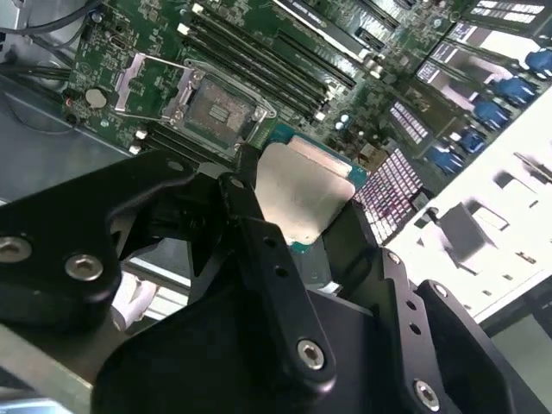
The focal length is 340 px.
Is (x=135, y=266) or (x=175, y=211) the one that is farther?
(x=135, y=266)

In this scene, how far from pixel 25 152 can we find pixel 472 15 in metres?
0.408

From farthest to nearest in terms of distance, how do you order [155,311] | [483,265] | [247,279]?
[155,311]
[483,265]
[247,279]

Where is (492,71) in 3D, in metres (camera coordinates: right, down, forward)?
(0.156, -0.096, 0.241)

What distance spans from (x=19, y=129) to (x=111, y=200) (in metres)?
0.315

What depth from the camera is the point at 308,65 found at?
1.082 ft

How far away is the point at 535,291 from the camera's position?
1667mm

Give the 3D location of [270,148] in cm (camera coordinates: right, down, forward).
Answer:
(-0.2, -2.2, 13.4)

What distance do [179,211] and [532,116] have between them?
0.707 feet

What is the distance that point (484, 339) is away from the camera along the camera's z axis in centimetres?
9.6

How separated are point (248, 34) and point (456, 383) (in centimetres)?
31.3

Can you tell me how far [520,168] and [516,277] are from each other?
0.667 ft

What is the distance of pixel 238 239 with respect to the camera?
8.6cm

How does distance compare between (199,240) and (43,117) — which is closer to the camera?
(199,240)

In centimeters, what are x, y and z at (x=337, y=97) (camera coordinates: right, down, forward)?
(6.4, -11.0, 34.7)

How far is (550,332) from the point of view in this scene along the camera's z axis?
1336 mm

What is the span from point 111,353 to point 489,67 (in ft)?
0.955

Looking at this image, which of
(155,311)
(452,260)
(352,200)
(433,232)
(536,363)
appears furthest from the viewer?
(536,363)

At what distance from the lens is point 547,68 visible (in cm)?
21.2

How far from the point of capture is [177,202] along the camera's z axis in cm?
10.0

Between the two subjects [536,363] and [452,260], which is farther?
[536,363]

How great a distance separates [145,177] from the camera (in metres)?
0.092

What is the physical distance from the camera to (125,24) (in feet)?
1.020
